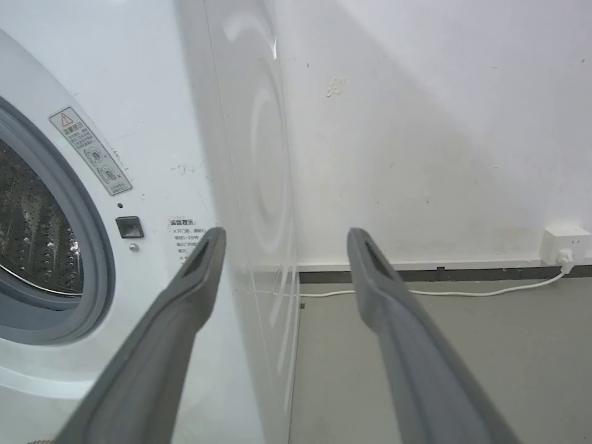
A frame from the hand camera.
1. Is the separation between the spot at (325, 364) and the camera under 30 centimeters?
no
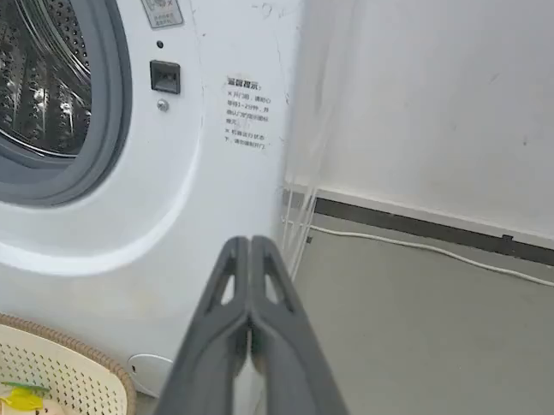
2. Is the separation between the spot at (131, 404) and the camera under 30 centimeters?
no
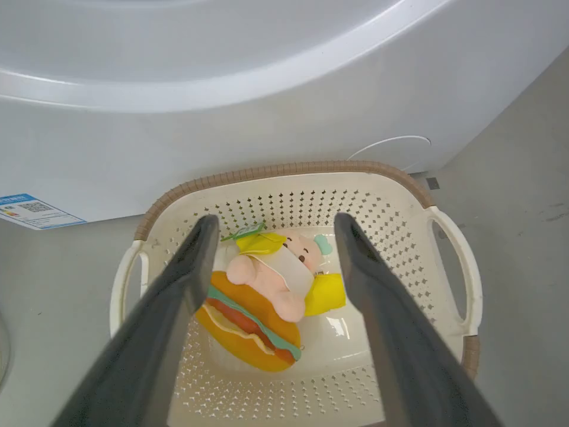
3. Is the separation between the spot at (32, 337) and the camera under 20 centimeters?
no
